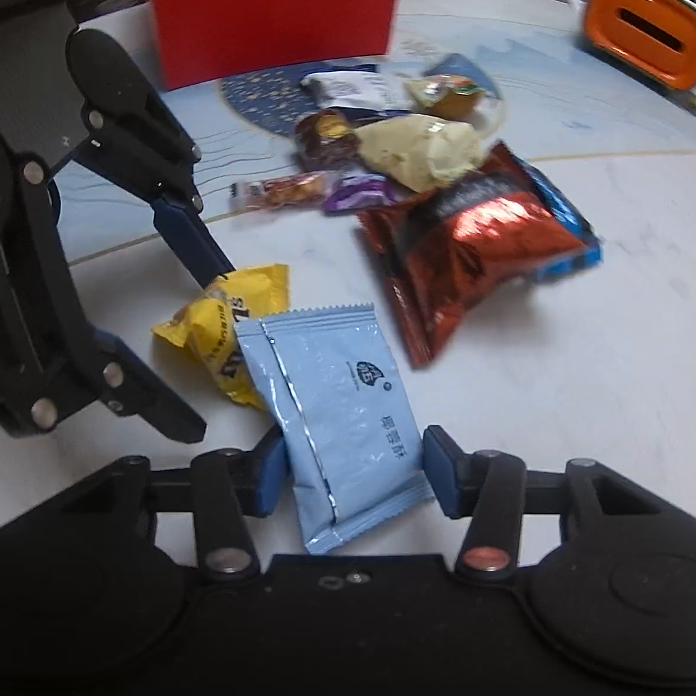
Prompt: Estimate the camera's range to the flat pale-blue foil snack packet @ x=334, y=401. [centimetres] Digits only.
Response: 13.8

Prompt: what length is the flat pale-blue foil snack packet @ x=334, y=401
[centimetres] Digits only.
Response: 7.5

